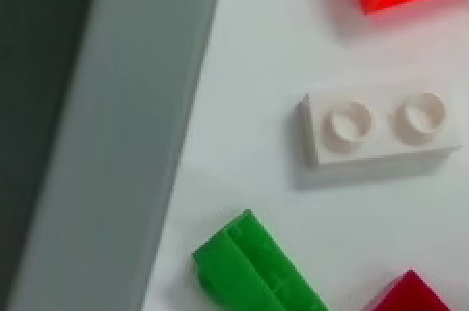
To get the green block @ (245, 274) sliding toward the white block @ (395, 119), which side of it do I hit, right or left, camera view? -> Left
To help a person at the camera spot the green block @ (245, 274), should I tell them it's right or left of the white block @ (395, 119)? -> Left
